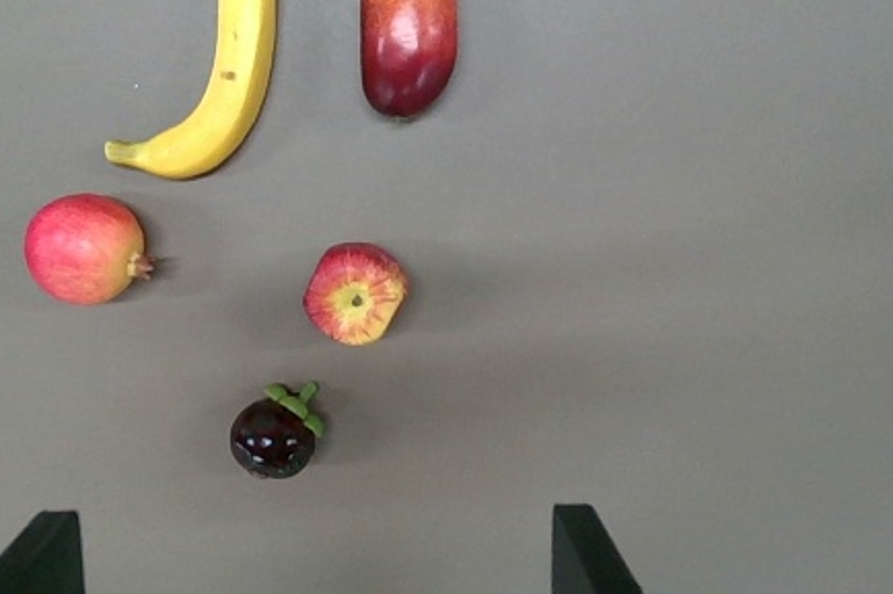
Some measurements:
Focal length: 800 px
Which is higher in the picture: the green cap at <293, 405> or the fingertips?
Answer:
The green cap at <293, 405>.
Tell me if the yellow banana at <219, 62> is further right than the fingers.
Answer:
nope
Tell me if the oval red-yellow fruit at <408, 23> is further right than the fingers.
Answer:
yep
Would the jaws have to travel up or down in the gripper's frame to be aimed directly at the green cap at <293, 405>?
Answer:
Down.
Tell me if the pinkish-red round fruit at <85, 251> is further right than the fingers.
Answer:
nope
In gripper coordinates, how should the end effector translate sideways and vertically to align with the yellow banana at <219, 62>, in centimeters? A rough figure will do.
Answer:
Left by 9 cm, then up by 14 cm.
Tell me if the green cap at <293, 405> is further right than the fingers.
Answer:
nope
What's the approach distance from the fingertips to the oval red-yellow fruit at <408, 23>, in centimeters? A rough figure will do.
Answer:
Roughly 35 cm.
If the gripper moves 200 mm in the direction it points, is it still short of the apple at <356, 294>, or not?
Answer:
yep
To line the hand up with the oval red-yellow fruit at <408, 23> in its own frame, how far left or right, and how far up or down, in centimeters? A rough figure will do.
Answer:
Right by 3 cm, then up by 16 cm.
